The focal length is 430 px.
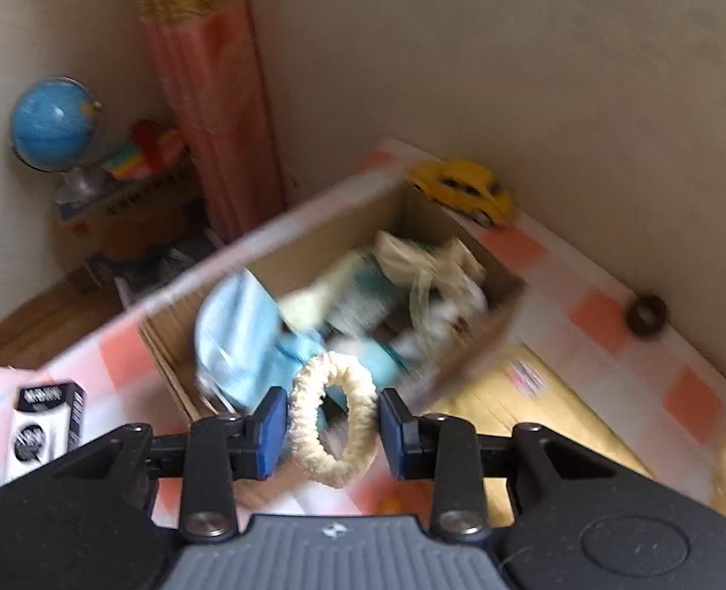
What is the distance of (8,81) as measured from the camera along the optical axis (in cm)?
63.5

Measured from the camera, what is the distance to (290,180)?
861 millimetres

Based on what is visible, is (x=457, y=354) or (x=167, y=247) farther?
(x=167, y=247)

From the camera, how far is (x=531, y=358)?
0.800ft

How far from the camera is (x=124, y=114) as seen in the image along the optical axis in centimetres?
90.4

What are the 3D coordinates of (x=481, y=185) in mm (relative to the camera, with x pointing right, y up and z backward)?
(113, 104, -391)

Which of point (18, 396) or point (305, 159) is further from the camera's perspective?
point (305, 159)

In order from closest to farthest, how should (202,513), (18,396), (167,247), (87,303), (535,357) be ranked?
(202,513) → (535,357) → (18,396) → (167,247) → (87,303)

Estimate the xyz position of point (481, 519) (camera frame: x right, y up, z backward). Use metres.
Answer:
(0.020, -0.037, -0.062)

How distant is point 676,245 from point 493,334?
19.2 cm

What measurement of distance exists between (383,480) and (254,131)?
69.7 cm

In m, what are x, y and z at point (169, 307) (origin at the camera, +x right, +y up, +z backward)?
(-0.128, -0.009, -0.265)

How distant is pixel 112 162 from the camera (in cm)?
86.8

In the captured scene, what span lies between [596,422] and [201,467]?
0.221m

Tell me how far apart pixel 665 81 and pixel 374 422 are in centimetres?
31.4

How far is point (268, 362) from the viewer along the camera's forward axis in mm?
274

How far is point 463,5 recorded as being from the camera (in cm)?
33.5

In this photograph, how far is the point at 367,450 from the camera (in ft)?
0.449

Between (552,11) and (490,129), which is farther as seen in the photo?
(490,129)

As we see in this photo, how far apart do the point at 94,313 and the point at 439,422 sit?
1.225 m

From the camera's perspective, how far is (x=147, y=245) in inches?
36.29

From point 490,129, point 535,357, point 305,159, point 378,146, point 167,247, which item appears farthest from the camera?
point 167,247

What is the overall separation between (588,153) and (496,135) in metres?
0.105
